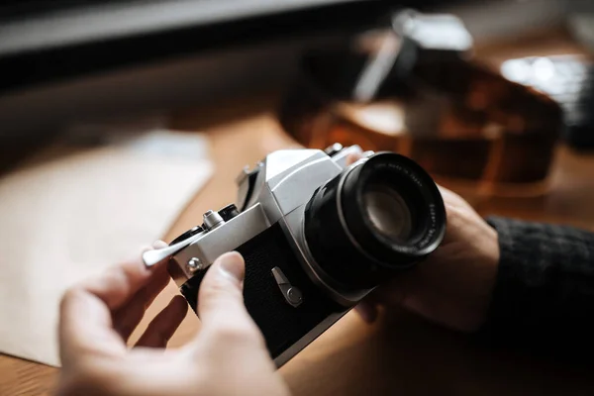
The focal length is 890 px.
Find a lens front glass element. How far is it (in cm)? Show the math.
Position in the image: (388, 212)
Opposite edges: (369, 185), (407, 240)
Size in pixels = sqrt((407 - 369)^2 + (240 - 185)^2) = 67 px
Real size: about 2.9 cm
Distance from the camera = focal length * real size / size in pixels = 890 * 2.9 / 67 = 38.5 cm
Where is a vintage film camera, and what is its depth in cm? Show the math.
Position in the image: (313, 236)
Opposite edges: (182, 286), (438, 191)
Size in pixels = sqrt((438 - 182)^2 + (286 - 191)^2) = 273 px
Real size: about 11.9 cm
Distance from the camera = focal length * real size / size in pixels = 890 * 11.9 / 273 = 38.8 cm
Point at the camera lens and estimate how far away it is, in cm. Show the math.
Position in the image: (374, 221)
Opposite edges: (314, 258), (434, 183)
Size in pixels = sqrt((434 - 314)^2 + (258 - 183)^2) = 142 px
Real size: about 6.0 cm
Distance from the camera = focal length * real size / size in pixels = 890 * 6.0 / 142 = 37.6 cm
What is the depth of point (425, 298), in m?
0.460
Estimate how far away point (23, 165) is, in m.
0.577
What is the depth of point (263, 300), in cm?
38.6
